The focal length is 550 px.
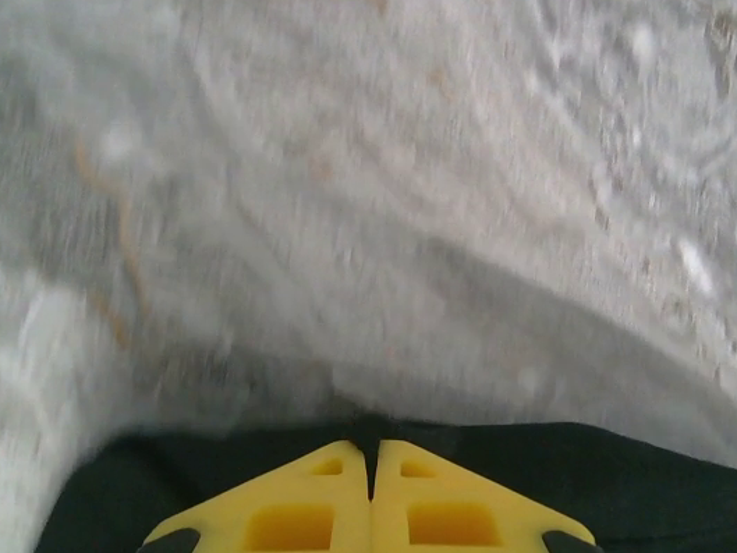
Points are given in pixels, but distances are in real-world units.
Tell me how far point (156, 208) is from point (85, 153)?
0.026 metres

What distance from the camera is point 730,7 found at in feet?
0.935

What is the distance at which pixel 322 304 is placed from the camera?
7.58 inches

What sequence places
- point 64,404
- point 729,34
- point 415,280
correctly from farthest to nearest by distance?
point 729,34 → point 415,280 → point 64,404

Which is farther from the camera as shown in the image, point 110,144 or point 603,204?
point 603,204

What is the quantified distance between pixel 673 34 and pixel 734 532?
0.237m

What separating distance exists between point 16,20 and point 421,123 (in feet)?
0.448

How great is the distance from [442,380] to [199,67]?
14.1 cm

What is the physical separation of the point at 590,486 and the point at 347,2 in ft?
0.699

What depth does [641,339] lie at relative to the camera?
25.2cm

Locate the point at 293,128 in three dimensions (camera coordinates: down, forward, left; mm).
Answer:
(-52, 190, 26)

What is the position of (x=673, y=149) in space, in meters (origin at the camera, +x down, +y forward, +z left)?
(-0.062, 0.264, -0.148)

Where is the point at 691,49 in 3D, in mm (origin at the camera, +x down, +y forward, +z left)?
(-114, 272, -162)

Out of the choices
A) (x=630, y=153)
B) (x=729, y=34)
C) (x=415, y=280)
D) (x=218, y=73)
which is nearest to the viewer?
(x=218, y=73)

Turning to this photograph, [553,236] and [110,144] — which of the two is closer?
[110,144]

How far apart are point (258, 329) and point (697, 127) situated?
23.8 centimetres

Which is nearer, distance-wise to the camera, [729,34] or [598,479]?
[598,479]

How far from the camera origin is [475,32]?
221 millimetres

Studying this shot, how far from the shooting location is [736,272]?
0.917 ft

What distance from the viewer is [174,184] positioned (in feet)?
0.572

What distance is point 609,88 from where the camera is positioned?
9.81 inches

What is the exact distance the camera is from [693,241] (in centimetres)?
26.8

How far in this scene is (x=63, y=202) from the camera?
0.162 meters
